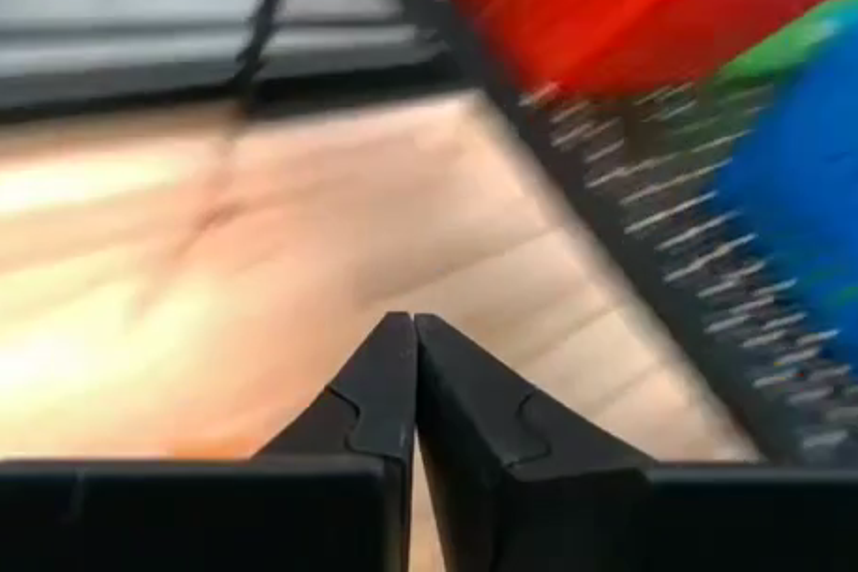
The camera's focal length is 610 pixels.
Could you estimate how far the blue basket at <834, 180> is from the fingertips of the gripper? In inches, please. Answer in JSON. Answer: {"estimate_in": 4.7}
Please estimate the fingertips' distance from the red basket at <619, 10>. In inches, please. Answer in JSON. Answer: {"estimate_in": 3.9}
